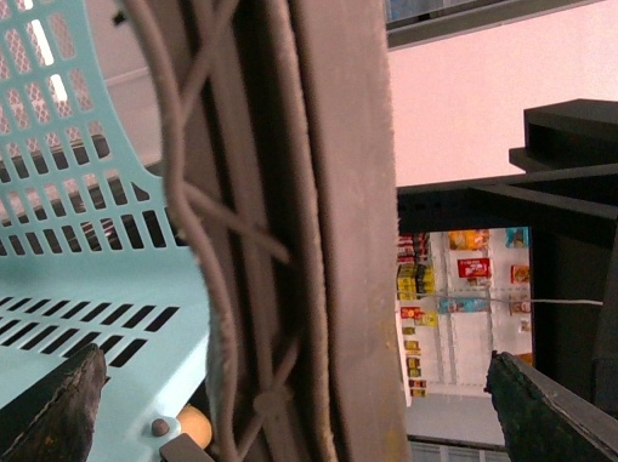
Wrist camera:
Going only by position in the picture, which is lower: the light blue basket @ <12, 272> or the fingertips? The fingertips.
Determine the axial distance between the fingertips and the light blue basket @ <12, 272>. 20.3 cm.
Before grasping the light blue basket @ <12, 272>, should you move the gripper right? No.
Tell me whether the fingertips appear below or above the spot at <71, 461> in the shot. Above.
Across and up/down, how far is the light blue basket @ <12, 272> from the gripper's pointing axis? 17.1 cm to the left, 9.9 cm down.
